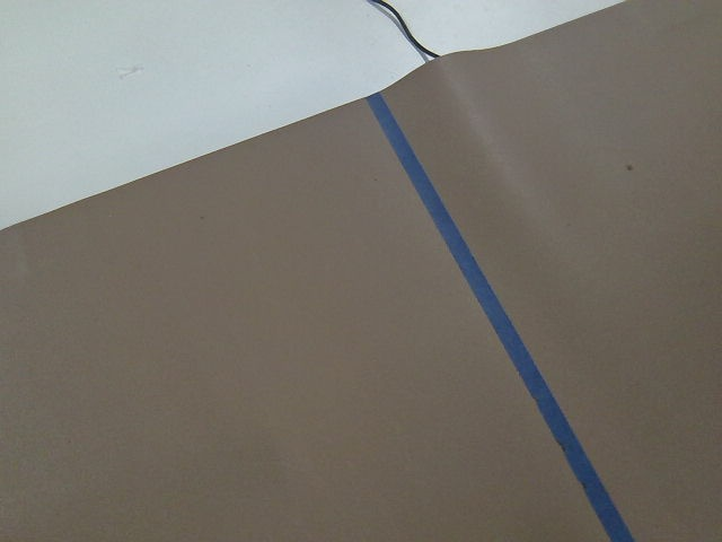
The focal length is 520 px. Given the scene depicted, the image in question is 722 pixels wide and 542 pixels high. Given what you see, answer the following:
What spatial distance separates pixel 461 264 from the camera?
11.85 inches

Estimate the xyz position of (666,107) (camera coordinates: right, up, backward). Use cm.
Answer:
(19.7, 10.7, -33.8)

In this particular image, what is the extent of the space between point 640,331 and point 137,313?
0.912 feet

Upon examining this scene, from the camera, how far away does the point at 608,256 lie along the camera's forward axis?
0.987 ft

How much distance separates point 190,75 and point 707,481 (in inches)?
19.32

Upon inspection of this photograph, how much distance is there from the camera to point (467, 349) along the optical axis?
28.3cm

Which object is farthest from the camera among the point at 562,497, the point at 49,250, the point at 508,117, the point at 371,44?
the point at 371,44

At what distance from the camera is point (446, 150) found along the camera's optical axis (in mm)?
329

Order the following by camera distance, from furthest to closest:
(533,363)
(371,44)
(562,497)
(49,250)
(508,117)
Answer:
(371,44) > (508,117) > (49,250) > (533,363) > (562,497)

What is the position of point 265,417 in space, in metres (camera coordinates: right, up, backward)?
(-0.050, -0.075, -0.274)

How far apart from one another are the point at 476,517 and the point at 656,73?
30.3cm

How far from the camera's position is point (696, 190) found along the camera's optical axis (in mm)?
315

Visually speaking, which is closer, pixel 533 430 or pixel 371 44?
pixel 533 430

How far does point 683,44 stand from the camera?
0.356 metres

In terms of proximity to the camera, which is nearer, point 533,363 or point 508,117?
point 533,363

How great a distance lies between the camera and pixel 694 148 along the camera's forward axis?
1.070ft

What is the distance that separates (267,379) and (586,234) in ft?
0.654

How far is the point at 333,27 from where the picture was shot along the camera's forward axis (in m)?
0.504

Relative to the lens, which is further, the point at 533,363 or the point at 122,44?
the point at 122,44

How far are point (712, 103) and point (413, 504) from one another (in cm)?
31.2

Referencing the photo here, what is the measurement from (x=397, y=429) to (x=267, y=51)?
0.381 m

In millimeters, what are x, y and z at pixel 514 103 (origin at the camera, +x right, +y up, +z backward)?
(100, 111, -341)

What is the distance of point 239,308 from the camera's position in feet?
0.970
